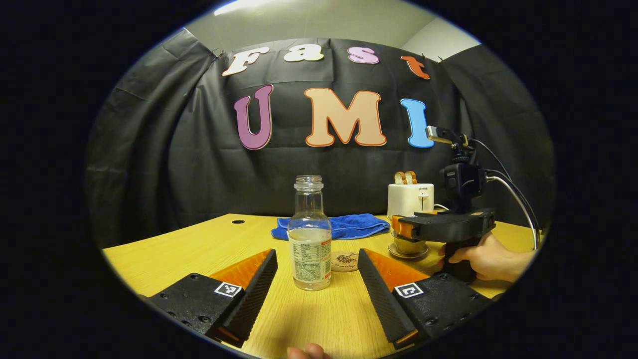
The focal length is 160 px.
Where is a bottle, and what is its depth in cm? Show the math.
Position in the image: (309, 225)
Edge pixels: (287, 233), (331, 233)
Size in the image = 331 - 287 = 44 px
Real size ~ 5.4 cm
Depth = focal length * real size / size in the image = 160 * 5.4 / 44 = 19.6 cm
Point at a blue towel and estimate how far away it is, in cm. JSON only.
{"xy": [353, 226], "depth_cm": 45.7}
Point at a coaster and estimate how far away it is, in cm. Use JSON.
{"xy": [344, 261], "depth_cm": 28.1}
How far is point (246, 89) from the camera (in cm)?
58.8
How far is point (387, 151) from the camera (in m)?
0.61
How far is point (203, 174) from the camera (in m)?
0.61
